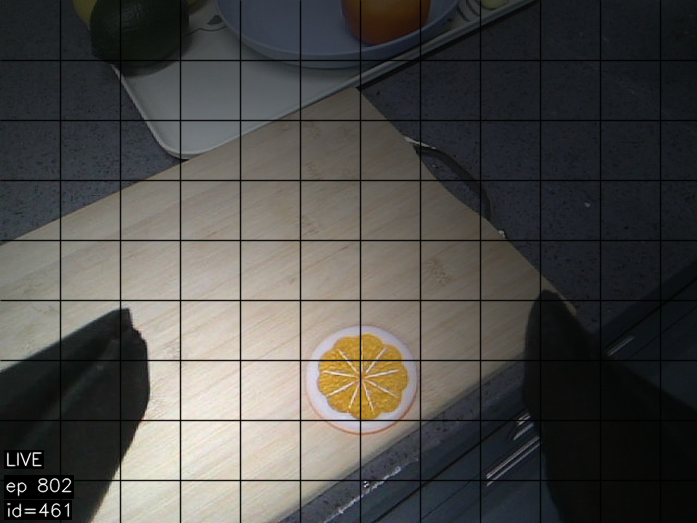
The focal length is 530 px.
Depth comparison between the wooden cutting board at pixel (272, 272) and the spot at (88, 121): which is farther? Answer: spot at (88, 121)
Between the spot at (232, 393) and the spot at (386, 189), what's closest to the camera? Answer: spot at (232, 393)
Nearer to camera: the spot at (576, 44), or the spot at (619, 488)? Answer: spot at (619, 488)
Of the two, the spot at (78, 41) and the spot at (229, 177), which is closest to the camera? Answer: spot at (229, 177)
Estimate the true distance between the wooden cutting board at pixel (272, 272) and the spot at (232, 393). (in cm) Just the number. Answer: 7.6
